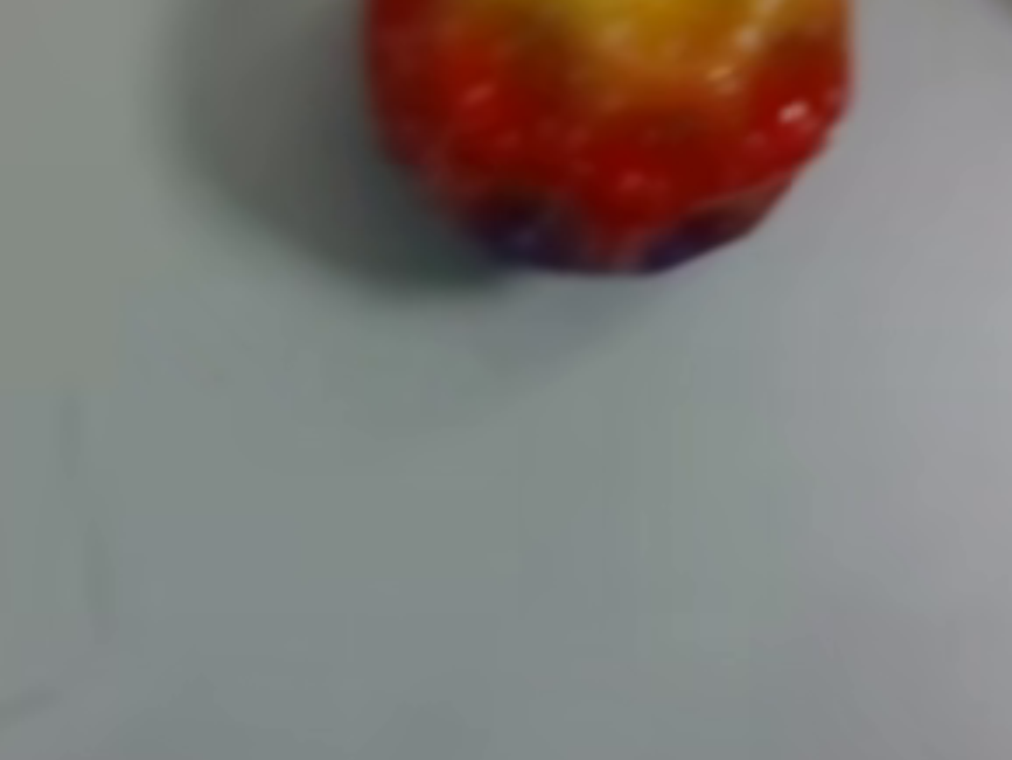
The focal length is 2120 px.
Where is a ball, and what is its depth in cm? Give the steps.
Pixel: (618, 22)
Endpoints: (358, 22), (852, 22)
Size in the image = 852 − 358 = 494 px
Actual size ≈ 6.7 cm
Distance = focal length × actual size / size in the image = 2120 × 6.7 / 494 = 28.8 cm
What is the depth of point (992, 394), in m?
0.337
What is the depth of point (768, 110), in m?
0.279
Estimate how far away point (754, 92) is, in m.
0.276
